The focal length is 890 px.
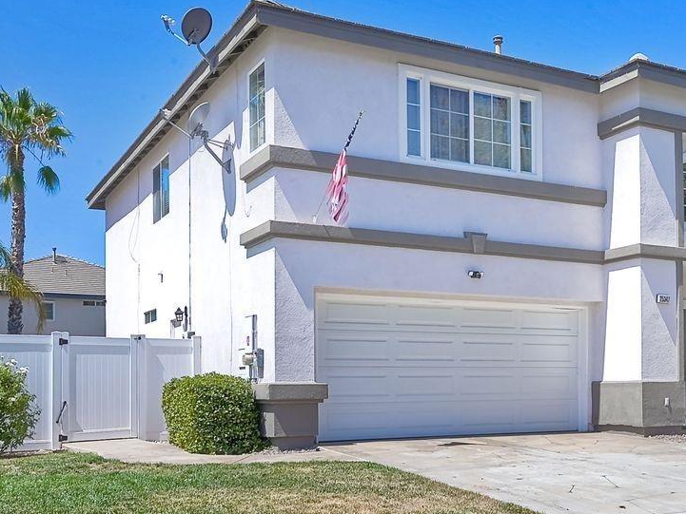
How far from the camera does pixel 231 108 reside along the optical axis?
53.6 feet

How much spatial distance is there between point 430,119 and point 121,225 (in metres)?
12.6

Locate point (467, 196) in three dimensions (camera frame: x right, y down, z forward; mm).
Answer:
(2197, -1041, 15404)

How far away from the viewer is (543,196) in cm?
1597

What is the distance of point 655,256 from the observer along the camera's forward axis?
15.7m

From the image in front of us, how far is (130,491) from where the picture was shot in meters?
9.25

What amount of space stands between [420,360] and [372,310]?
127 centimetres

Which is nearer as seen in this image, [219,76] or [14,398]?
[14,398]

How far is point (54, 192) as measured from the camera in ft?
107

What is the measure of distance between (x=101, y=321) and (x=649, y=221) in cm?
2906

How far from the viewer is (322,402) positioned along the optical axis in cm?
1422

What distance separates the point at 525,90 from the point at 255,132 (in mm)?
4907

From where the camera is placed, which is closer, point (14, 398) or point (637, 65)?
point (14, 398)

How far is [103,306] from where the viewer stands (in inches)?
1581

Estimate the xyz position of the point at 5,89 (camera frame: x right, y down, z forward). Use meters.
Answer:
(-11.12, -5.48, 32.07)

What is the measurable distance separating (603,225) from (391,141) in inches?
180

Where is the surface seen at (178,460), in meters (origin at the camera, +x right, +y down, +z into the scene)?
(-2.23, 2.83, 12.42)

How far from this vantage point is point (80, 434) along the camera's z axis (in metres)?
15.2

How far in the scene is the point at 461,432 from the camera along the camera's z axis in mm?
15564

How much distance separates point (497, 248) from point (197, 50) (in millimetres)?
6471
